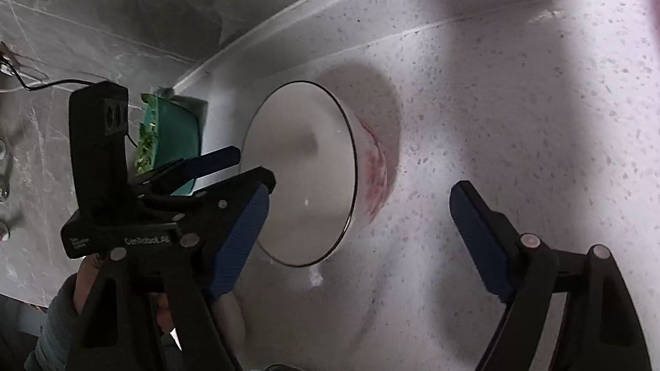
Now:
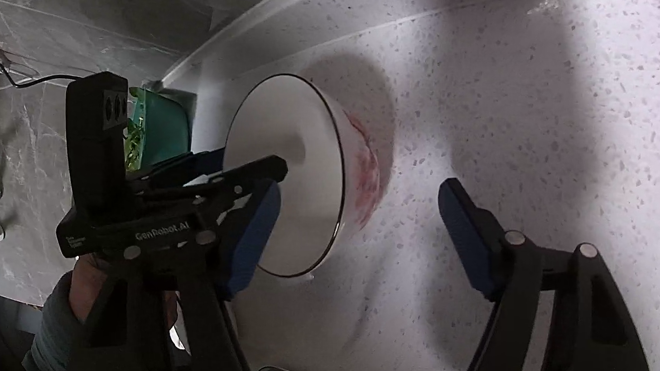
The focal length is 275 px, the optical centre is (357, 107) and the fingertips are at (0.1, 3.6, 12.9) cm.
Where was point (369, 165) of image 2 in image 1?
[378, 163]
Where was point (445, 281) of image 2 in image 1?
[448, 271]
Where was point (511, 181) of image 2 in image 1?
[506, 176]
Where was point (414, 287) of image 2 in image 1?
[419, 278]
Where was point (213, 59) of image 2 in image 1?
[226, 68]
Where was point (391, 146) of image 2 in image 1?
[397, 147]
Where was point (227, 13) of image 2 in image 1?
[242, 24]
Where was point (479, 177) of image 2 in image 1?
[477, 174]
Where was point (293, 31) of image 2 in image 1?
[305, 41]
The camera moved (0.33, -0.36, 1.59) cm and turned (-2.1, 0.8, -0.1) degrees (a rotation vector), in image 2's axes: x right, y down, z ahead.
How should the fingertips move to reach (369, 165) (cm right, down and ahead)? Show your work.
In image 1: (378, 163)
Lens distortion: too large to triangulate
Depth by eye ≈ 13.2 cm
Right of the camera = (x − centre x) × depth ÷ focal length = (369 − 357) × 13.2 ÷ 275 = 0.6 cm
Down from the camera = (y − centre y) × depth ÷ focal length = (165 − 107) × 13.2 ÷ 275 = 2.8 cm
Offset = (right, down, depth) − fingertips = (0.6, 2.8, 13.2) − (0.1, 3.6, 12.9) = (0.5, -0.8, 0.3) cm
Between the fingers? yes
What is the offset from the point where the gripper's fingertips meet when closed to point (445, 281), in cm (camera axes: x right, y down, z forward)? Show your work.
In image 1: (448, 271)
Lens distortion: too large to triangulate
Depth by eye ≈ 12.6 cm
Right of the camera ≈ 5.0 cm
Down from the camera ≈ 9.8 cm
Offset = (right, down, depth) − fingertips = (5.0, 9.8, 12.6) − (0.1, 3.6, 12.9) = (4.9, 6.2, -0.3) cm
Between the fingers? no
